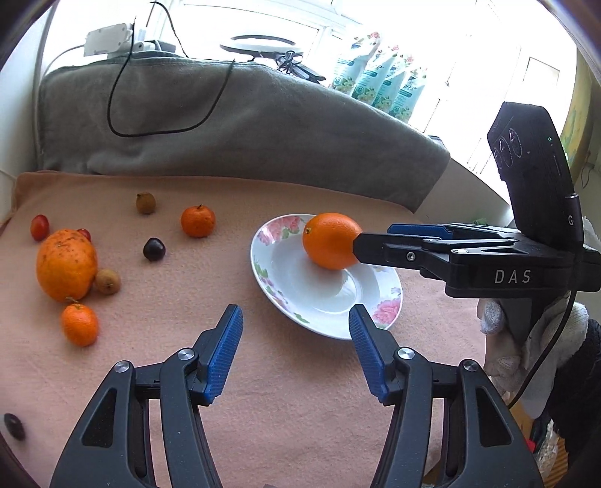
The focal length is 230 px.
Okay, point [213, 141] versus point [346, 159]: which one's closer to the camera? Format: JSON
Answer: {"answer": "point [213, 141]"}
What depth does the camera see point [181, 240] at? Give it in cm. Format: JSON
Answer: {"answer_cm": 24.4}
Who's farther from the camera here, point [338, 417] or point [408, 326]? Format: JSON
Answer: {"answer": "point [408, 326]"}
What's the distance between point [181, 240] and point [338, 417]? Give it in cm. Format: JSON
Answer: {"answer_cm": 24.3}
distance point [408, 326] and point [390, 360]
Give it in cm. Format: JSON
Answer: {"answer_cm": 21.1}
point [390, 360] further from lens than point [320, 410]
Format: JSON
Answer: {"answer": false}
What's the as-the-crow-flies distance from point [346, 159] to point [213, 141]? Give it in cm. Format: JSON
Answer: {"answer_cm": 22.5}
